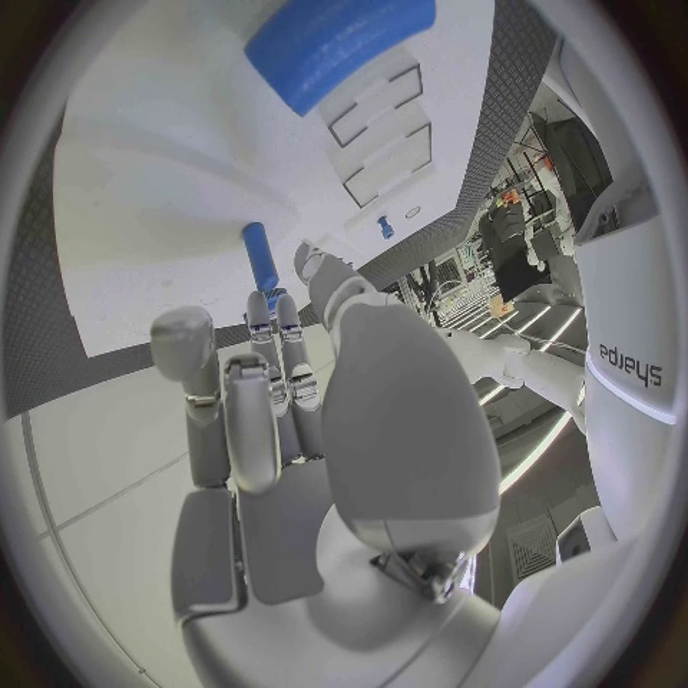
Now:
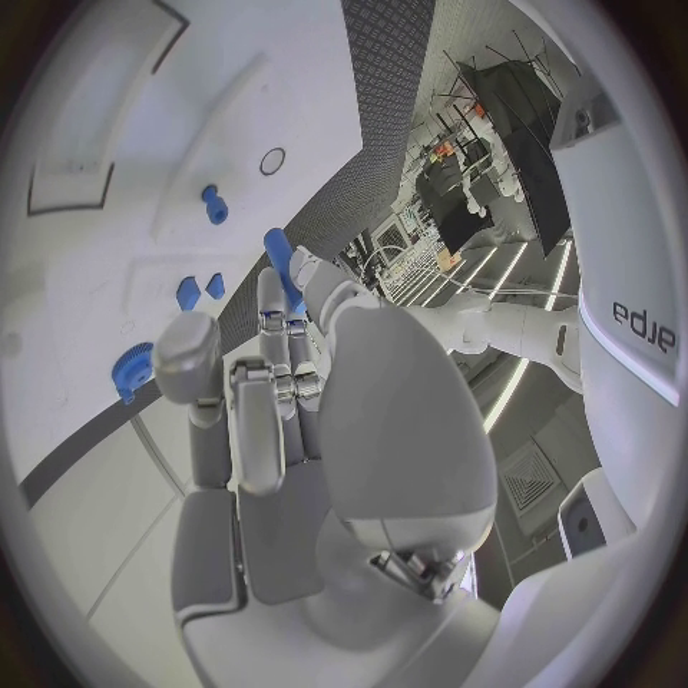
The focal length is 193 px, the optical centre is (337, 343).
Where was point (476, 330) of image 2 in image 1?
[514, 367]
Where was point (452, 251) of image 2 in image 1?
[505, 299]
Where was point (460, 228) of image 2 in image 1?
[517, 278]
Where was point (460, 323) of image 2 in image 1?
[502, 357]
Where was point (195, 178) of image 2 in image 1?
[381, 208]
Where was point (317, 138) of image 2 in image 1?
[436, 203]
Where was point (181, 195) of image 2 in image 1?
[370, 213]
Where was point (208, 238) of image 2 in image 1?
[362, 239]
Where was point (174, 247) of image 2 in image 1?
[347, 237]
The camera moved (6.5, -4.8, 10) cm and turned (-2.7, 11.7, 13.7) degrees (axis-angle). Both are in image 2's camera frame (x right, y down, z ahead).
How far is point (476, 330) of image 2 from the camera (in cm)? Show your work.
Same point in image 1: (514, 367)
Lens distortion: too large to triangulate
Estimated depth ≈ 35.7 cm
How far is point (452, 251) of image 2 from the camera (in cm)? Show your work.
Same point in image 1: (505, 299)
Lens distortion: too large to triangulate
Estimated depth ≈ 229.9 cm
